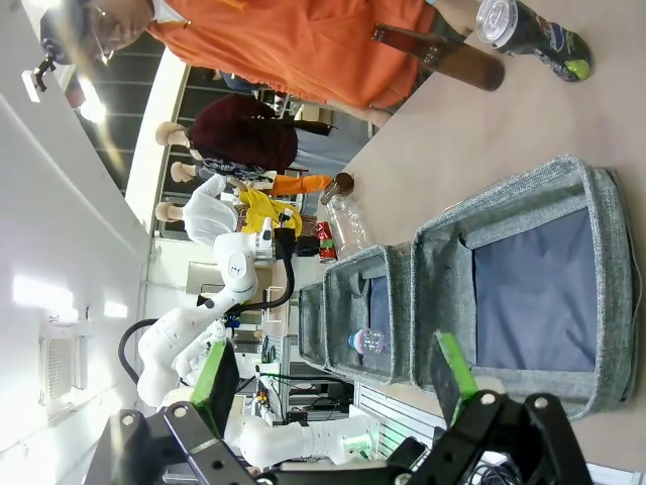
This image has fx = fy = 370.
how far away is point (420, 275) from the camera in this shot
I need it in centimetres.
Estimated at 48.9 centimetres.
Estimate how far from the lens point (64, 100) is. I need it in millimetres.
About 2121 millimetres.
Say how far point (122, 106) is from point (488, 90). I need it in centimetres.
About 589.5 centimetres apart.
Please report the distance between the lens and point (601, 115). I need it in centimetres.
It's 27.9 centimetres away.
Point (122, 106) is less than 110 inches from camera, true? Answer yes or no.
No
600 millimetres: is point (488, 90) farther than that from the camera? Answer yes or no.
No
